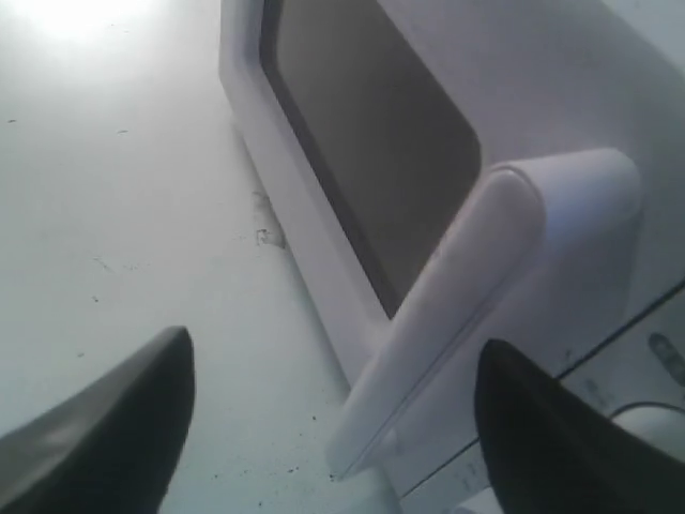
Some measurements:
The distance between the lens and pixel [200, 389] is 29.7 centimeters.
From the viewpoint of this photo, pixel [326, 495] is 27.4 centimeters away.
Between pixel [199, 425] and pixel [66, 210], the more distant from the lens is pixel [66, 210].
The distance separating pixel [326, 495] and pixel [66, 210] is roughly 24.6 centimeters.
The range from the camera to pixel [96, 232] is 35.0 centimeters.
